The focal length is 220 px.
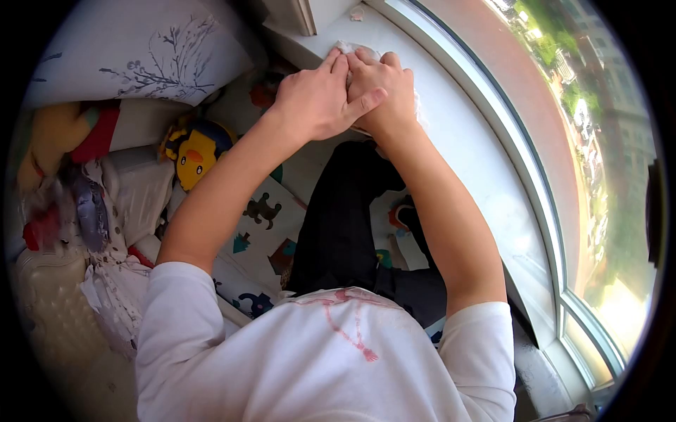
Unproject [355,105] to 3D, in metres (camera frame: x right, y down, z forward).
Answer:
(0.023, -0.120, 0.215)

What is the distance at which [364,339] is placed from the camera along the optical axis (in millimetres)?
224

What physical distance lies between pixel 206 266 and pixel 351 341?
197 mm

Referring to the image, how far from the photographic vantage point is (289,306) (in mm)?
266

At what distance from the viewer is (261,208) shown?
97.7 centimetres

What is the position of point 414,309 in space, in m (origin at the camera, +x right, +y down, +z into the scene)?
(0.199, 0.237, 0.473)

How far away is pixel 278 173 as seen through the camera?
927 millimetres

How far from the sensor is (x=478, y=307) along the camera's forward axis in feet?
0.593

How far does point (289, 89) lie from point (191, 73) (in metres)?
0.185

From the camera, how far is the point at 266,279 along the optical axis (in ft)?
3.674

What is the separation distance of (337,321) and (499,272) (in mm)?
213

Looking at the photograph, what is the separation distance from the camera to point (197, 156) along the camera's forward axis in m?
0.696

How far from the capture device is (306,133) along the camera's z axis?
0.721ft

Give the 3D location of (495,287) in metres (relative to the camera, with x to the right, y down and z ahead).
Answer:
(0.198, 0.090, 0.199)

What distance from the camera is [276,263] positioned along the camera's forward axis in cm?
107.2
